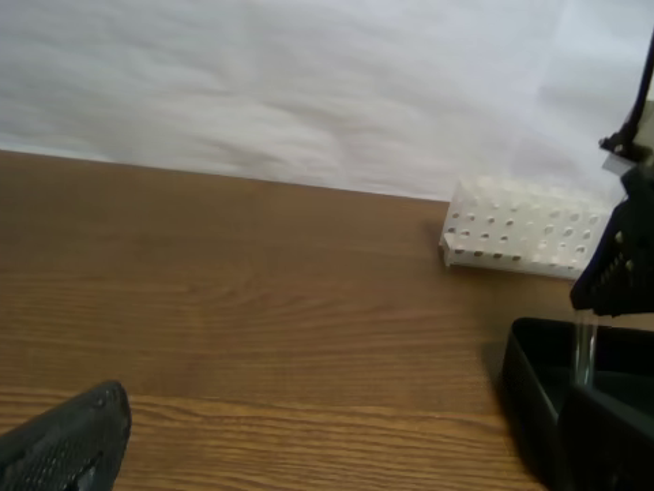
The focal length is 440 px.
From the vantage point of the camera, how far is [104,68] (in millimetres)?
562

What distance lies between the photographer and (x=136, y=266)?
1.389 ft

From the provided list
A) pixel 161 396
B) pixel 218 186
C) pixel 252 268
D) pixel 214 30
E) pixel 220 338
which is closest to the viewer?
pixel 161 396

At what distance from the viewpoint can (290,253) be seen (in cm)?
47.8

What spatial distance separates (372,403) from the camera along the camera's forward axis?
0.316 meters

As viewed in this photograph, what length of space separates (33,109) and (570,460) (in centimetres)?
70.0

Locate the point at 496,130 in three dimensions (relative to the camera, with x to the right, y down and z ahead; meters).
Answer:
(0.233, -0.158, 0.597)

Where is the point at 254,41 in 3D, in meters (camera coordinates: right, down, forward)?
(-0.089, -0.249, 0.542)

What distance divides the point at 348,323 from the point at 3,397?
249 millimetres

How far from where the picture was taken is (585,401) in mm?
83

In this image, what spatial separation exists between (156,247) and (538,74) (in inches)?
20.13

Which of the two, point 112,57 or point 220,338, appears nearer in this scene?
point 220,338

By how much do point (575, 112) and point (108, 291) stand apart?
60.4 cm

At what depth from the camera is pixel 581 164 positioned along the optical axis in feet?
2.043

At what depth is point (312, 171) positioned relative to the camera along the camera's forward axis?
62.8 cm

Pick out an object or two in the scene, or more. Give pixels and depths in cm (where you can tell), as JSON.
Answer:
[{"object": "white backdrop", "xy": [255, 82], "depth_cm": 56.7}, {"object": "test tube", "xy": [583, 349]}, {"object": "white rack", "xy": [522, 233], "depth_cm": 47.2}, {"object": "black tray", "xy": [530, 386], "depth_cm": 30.1}]

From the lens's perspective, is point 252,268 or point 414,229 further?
point 414,229

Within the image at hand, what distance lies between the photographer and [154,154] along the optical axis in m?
0.618
